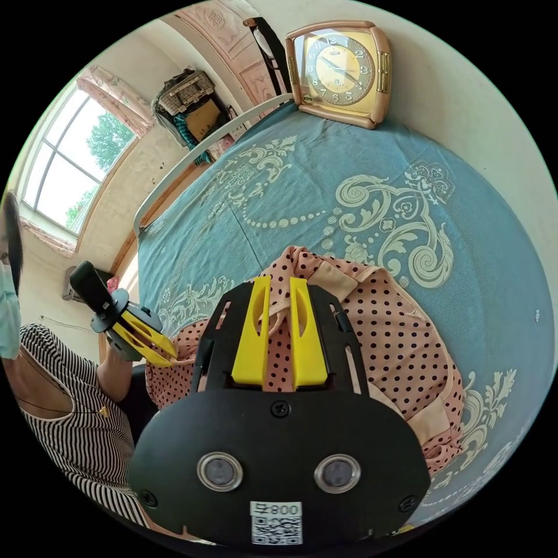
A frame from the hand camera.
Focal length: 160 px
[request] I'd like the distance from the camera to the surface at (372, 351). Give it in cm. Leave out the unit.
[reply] 15.0
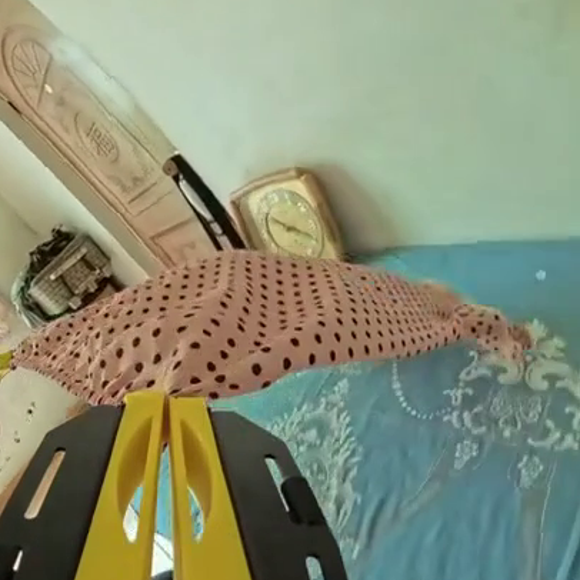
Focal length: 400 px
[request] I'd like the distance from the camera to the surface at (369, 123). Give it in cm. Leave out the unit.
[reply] 85.5
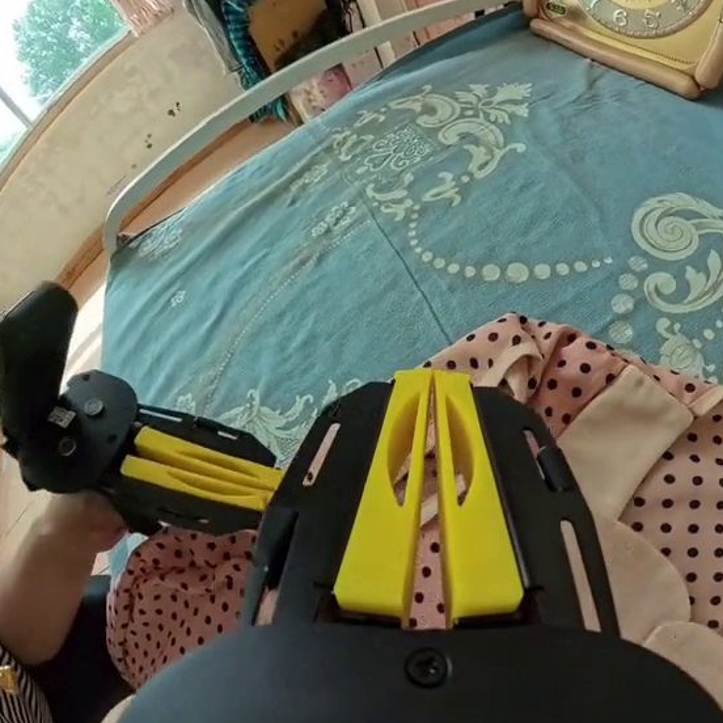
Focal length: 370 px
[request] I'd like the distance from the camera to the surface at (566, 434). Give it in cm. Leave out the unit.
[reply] 16.0
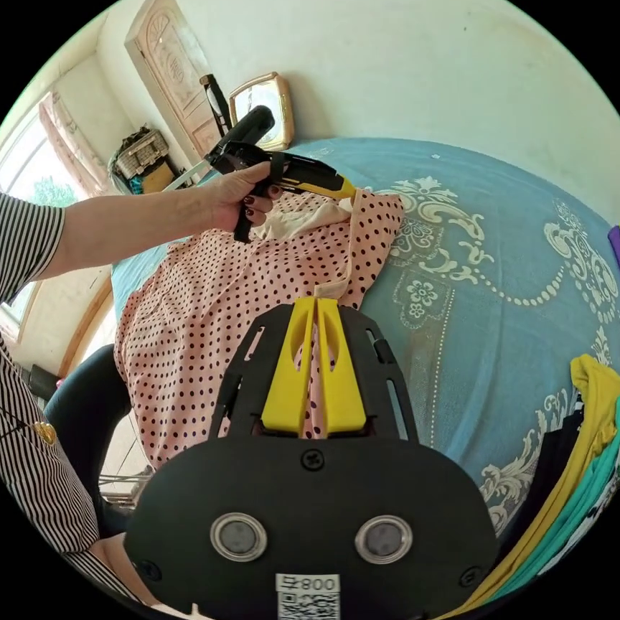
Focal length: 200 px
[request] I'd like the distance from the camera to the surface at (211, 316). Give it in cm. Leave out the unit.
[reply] 25.0
